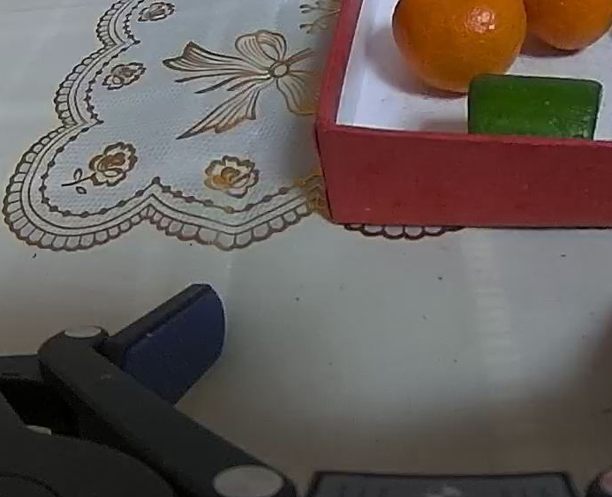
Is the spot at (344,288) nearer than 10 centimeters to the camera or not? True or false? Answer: False
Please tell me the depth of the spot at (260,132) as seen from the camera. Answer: Looks like 22 centimeters.
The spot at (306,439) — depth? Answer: The camera is 14 centimeters from the spot at (306,439).
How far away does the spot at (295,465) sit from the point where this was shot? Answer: 14 centimeters from the camera.
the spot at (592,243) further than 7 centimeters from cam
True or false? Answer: True
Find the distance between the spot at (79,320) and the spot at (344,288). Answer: My estimate is 7 centimeters.
